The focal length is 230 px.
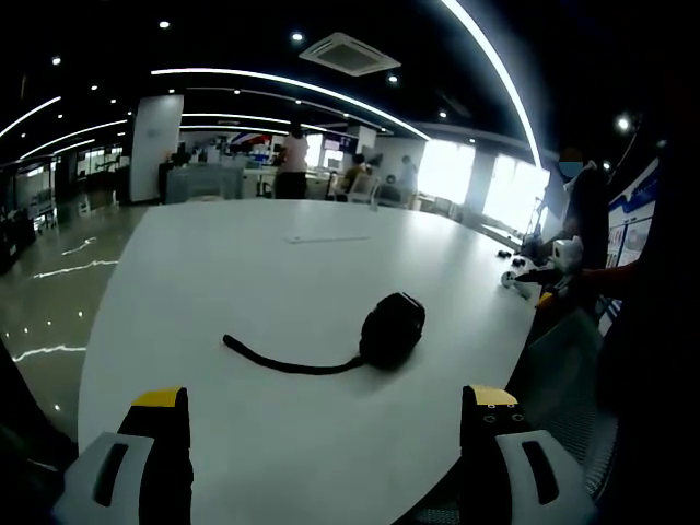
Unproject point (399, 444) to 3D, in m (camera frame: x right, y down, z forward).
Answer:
(0.062, 0.168, 0.184)

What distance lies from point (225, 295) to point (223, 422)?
224 millimetres

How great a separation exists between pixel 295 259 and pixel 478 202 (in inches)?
213.30

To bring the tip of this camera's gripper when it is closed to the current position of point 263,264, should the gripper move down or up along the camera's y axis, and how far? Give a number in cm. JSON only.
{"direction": "up", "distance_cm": 8.6}

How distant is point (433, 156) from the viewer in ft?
17.120

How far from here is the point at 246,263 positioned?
0.467 meters

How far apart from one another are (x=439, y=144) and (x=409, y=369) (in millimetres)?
6475

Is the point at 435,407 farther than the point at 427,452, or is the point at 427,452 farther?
the point at 435,407

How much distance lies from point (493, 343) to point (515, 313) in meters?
0.227

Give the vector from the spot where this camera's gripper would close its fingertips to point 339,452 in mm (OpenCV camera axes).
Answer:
(-2, 104, 57)

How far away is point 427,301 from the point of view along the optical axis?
1.521 feet

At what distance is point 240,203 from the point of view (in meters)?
0.957

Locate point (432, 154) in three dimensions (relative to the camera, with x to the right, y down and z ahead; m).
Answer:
(2.520, -3.254, 5.230)

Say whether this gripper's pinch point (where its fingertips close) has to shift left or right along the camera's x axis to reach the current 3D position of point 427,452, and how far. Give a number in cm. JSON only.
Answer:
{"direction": "right", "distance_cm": 8.8}

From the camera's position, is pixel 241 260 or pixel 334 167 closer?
pixel 241 260

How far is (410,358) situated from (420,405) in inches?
3.19

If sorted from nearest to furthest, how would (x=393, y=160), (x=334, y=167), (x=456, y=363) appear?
1. (x=456, y=363)
2. (x=334, y=167)
3. (x=393, y=160)

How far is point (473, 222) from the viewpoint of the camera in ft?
14.938

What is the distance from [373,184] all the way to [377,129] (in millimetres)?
4176

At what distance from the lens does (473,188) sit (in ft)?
14.848

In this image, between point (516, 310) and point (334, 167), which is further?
point (334, 167)

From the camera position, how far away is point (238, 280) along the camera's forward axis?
0.403 m

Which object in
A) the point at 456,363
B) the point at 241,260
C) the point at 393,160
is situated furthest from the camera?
the point at 393,160

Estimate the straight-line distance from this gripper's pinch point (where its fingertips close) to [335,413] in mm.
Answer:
127

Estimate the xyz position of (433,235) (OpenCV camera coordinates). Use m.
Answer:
(0.471, -0.204, 1.069)

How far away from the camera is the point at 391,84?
3.420 metres

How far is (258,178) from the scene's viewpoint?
2990 millimetres
